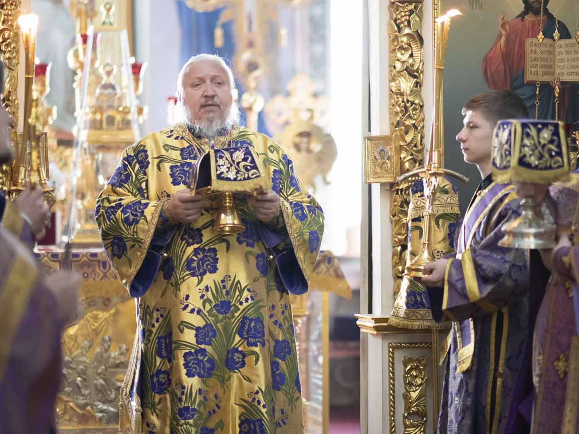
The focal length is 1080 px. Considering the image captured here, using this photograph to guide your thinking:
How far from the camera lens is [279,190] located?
488 cm

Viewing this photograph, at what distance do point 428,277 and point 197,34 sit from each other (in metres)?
6.43

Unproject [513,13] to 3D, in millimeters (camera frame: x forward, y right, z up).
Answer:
(5465, 1138, 1032)

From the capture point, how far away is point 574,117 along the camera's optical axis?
17.8 feet

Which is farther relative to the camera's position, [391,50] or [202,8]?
[202,8]

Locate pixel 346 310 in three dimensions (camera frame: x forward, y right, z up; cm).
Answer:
(1060, 56, -92)

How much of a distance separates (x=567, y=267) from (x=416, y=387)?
1810mm

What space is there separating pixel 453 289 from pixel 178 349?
1181 millimetres

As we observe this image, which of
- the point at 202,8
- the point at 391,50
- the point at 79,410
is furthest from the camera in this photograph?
the point at 202,8

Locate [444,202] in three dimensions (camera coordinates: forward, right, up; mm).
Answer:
(4916, 707, 67)

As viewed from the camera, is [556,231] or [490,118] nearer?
[556,231]

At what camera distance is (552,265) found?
3.76 meters

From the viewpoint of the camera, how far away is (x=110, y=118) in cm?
767

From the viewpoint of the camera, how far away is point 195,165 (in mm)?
4812

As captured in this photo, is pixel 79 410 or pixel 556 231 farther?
pixel 79 410

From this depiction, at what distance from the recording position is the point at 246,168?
4423mm

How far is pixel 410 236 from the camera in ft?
17.0

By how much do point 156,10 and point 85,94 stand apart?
283cm

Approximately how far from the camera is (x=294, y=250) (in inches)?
184

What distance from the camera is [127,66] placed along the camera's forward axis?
7883mm

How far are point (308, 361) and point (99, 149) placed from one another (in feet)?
7.25

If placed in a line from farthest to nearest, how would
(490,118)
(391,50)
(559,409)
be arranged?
(391,50)
(490,118)
(559,409)

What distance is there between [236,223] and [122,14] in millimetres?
6312
